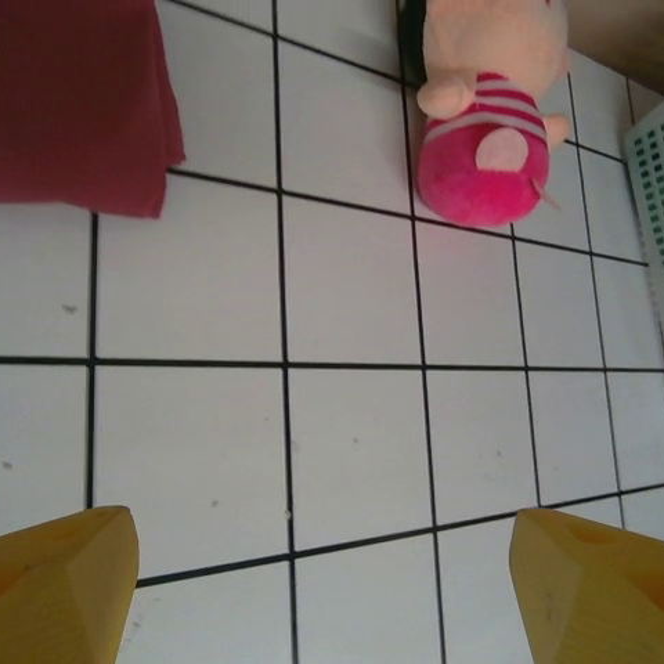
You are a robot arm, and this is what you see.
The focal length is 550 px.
Which side border of the image, right or left, has less space between it and the maroon cloth @ [11, 100]?
[A] right [B] left
-> [B] left
Suppose the picture is shown in a mirror. Does the maroon cloth @ [11, 100] then appear on the left?
[A] no [B] yes
-> [A] no
